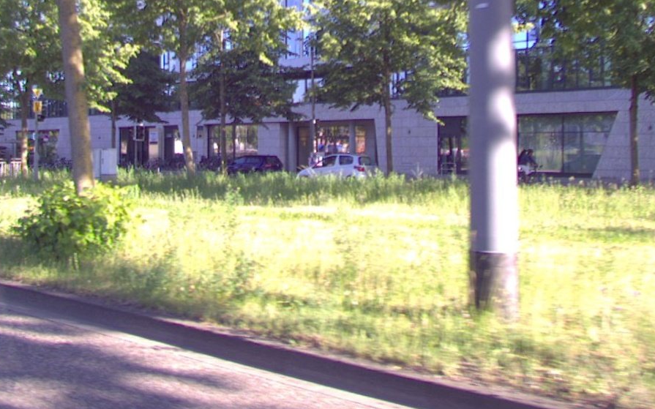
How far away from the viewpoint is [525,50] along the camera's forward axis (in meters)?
42.4

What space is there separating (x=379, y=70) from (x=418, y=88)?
8.03 feet

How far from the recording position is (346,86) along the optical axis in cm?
3299

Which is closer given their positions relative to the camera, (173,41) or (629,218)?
(629,218)

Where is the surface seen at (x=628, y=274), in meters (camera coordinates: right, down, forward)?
(2.95, 0.65, 7.63)

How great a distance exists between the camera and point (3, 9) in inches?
1047

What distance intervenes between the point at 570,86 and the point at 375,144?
492 inches

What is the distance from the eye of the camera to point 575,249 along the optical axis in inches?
395

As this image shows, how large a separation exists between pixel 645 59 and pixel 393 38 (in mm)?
10375

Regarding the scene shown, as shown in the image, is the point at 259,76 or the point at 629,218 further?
the point at 259,76

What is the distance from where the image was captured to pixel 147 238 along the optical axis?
8.10 m

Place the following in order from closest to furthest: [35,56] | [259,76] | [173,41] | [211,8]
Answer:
[211,8], [173,41], [35,56], [259,76]

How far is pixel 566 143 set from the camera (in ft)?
138

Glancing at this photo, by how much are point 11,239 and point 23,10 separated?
22.4 m

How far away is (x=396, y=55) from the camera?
3217 centimetres

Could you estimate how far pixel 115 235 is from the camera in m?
7.22

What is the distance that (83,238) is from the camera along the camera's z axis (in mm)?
7748

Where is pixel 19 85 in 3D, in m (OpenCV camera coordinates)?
(-12.73, -4.71, 28.85)

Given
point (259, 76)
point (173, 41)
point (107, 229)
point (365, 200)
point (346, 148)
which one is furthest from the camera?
point (346, 148)

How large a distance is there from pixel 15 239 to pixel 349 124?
1646 inches

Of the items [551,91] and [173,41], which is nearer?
[173,41]

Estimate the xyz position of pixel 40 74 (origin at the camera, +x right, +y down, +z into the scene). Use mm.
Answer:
(-11262, -4904, 27449)

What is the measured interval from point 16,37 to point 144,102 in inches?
731
